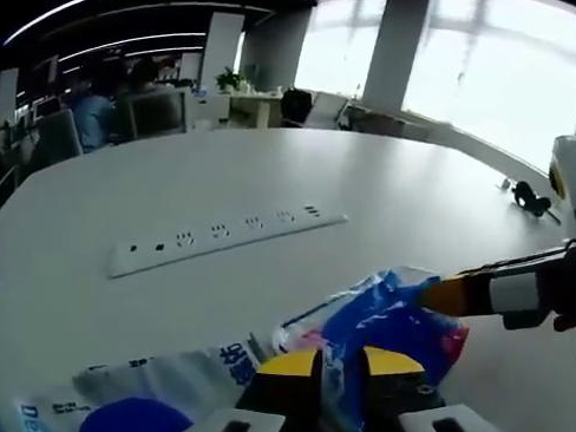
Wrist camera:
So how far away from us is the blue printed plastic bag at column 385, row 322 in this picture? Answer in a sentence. The blue printed plastic bag at column 385, row 322 has a depth from the camera of 14.8 centimetres.
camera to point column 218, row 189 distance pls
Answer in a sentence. The distance between the lens and point column 218, row 189 is 37.6 centimetres.
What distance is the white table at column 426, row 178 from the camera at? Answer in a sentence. Looking through the camera, the white table at column 426, row 178 is about 58.1 centimetres away.
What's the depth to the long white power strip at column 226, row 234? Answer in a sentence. The z-distance from the camera to the long white power strip at column 226, row 234 is 27.5 centimetres.
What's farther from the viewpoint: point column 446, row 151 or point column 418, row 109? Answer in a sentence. Measured from the camera, the farther of point column 446, row 151 and point column 418, row 109 is point column 418, row 109.
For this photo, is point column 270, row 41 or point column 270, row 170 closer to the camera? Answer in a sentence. Between point column 270, row 41 and point column 270, row 170, the lens is nearest to point column 270, row 170.
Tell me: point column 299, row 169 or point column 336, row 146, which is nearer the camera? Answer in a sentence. Between point column 336, row 146 and point column 299, row 169, the nearer to the camera turns out to be point column 299, row 169.
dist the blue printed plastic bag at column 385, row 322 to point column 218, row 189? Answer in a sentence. Measured in 3D, the distance from the blue printed plastic bag at column 385, row 322 to point column 218, row 189 is 30.7 centimetres.
